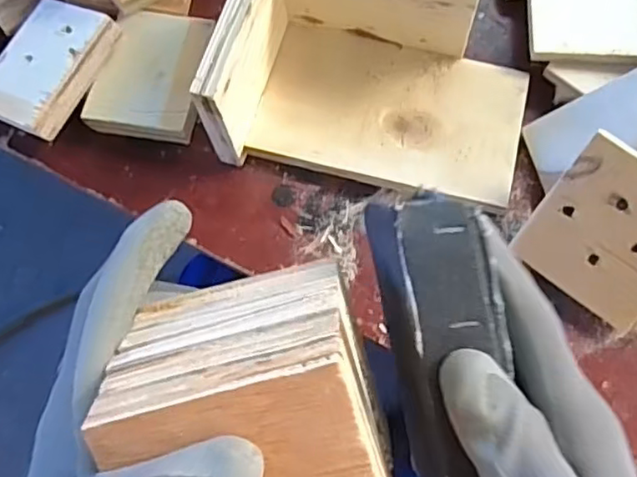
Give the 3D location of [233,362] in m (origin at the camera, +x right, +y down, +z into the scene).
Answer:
(-0.028, 0.040, 0.215)

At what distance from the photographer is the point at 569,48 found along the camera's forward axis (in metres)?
0.388

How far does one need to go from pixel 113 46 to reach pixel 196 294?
9.25 inches

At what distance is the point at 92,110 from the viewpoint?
415mm

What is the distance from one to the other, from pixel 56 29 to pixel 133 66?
0.057m

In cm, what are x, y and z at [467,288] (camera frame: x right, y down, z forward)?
(5.7, 1.8, 23.5)

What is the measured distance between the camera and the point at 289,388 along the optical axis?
0.665 ft

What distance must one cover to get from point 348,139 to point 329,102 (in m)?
0.031

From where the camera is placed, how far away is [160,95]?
1.358 feet

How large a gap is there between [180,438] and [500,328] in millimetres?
121

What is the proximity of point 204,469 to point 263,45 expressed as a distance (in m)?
0.272

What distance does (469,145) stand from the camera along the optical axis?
1.296ft

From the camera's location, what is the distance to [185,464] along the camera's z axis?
0.200 metres

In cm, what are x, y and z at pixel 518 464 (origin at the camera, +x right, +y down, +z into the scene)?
(6.9, 7.5, 21.7)

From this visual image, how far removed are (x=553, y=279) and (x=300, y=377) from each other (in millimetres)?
230

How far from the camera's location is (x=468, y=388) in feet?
0.741

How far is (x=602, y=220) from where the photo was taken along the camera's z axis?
0.352 m

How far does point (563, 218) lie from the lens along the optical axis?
362mm
